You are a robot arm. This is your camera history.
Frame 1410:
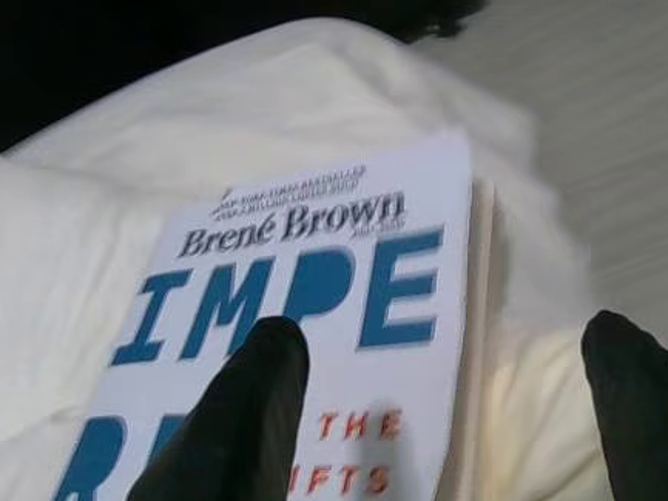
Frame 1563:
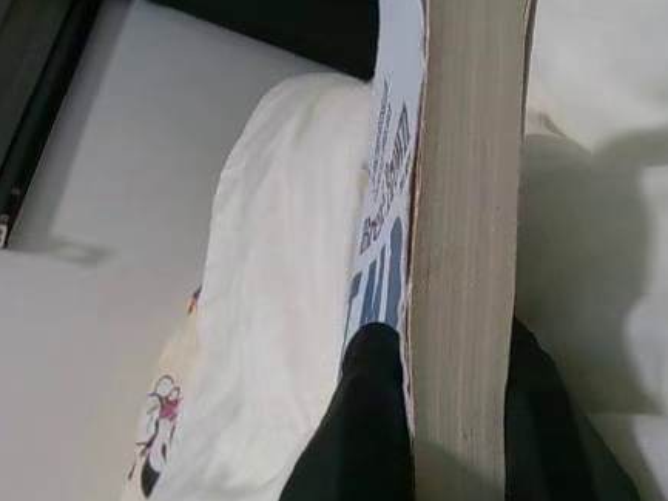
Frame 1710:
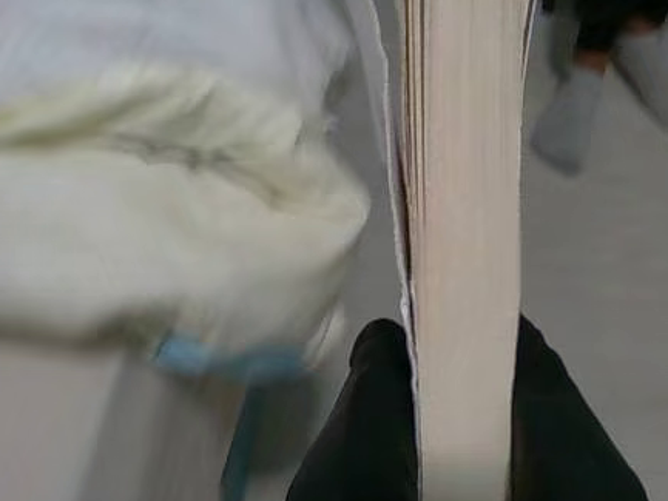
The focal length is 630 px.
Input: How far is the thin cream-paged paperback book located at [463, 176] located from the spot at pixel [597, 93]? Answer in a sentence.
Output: That's roughly 1.031 m.
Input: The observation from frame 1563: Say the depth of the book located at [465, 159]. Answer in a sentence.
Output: The book located at [465, 159] sits about 0.085 m away.
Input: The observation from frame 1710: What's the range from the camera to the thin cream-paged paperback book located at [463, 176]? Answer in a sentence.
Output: That's 0.086 m.
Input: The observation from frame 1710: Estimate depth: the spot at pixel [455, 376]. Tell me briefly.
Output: Roughly 0.074 m.
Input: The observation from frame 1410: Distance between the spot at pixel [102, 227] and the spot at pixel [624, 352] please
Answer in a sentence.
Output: I'd say 0.236 m.
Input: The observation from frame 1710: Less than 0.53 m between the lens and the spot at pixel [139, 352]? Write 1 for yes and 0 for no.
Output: 1
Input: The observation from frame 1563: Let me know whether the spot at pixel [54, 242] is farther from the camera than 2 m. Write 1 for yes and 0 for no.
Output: 0
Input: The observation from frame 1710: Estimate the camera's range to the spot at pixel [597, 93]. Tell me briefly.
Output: About 0.998 m.
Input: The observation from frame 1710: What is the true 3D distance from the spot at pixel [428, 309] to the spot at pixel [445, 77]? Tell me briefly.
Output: Roughly 0.035 m in a straight line.
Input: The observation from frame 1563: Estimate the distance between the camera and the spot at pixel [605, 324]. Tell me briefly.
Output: Somewhere near 0.105 m.
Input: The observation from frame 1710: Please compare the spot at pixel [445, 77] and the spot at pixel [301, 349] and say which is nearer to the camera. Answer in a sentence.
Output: The spot at pixel [445, 77] is the nearer one.
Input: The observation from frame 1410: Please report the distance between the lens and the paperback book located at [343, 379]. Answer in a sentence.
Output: I'd estimate 0.161 m.
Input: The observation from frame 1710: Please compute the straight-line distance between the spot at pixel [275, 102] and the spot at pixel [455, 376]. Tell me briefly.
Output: Somewhere around 0.325 m.
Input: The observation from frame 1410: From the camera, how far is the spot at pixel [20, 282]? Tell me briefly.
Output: Depth: 0.277 m.
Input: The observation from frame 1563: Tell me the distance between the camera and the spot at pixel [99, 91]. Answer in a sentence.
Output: The camera is 0.974 m from the spot at pixel [99, 91].
